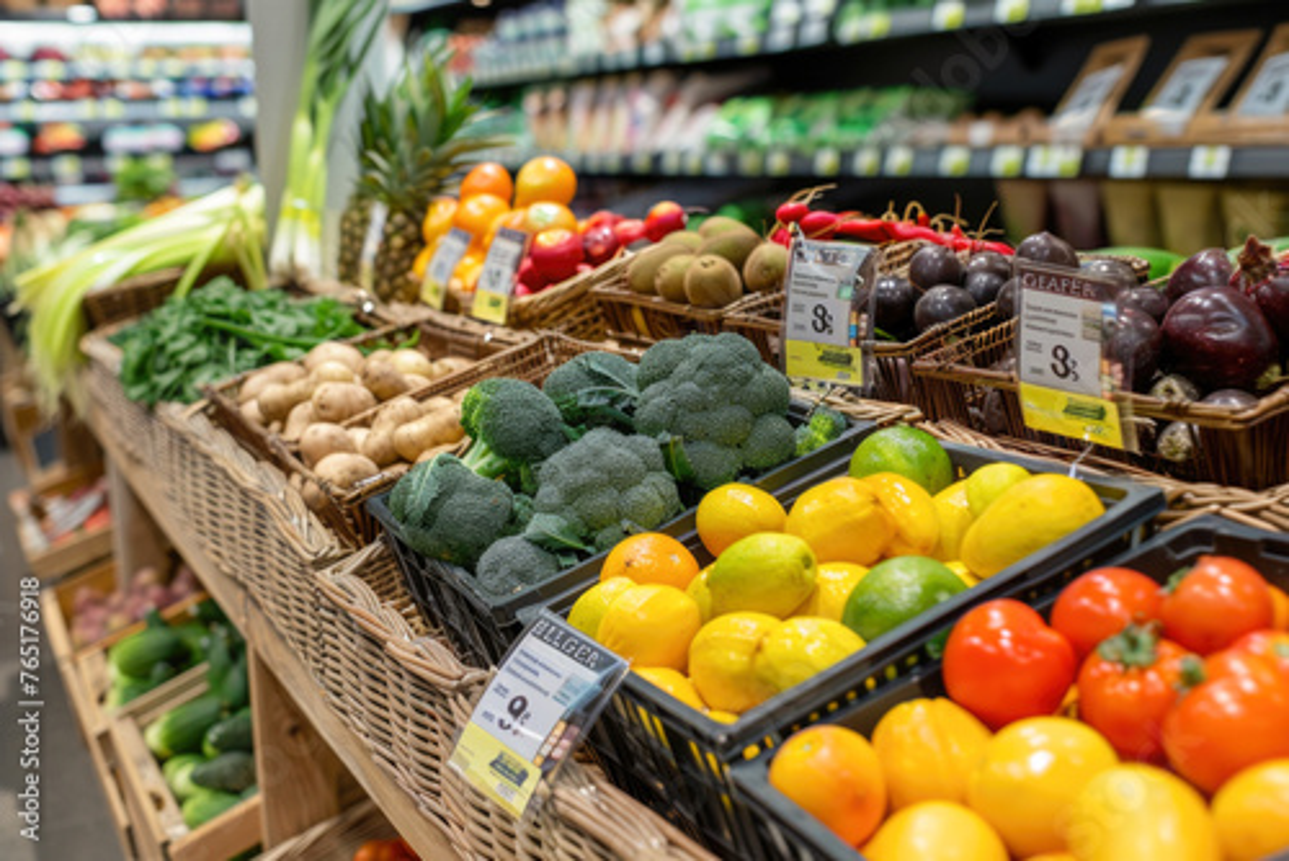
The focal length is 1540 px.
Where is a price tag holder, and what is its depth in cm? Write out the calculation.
Location: (534, 712)
Endpoints: (483, 792), (586, 638)
Apparent size = sqrt((586 - 483)^2 + (792 - 638)^2) = 185 px
True size ≈ 12.3 cm
Distance from the camera = focal length * true size / apparent size = 1540 * 12.3 / 185 = 102.4 cm
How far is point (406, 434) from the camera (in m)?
1.427
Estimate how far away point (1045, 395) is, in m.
1.117
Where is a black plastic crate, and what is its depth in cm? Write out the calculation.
Location: (501, 614)
Endpoints: (424, 614), (872, 429)
Apparent size = sqrt((872 - 424)^2 + (614 - 429)^2) = 485 px
True size ≈ 36.9 cm
Distance from the camera = focal length * true size / apparent size = 1540 * 36.9 / 485 = 117.2 cm
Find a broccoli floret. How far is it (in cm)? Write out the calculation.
Location: (715, 406)
Endpoints: (648, 351), (785, 460)
Apparent size = sqrt((785 - 648)^2 + (460 - 351)^2) = 175 px
True size ≈ 13.8 cm
Distance from the camera = focal length * true size / apparent size = 1540 * 13.8 / 175 = 121.4 cm
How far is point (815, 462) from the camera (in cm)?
121.7
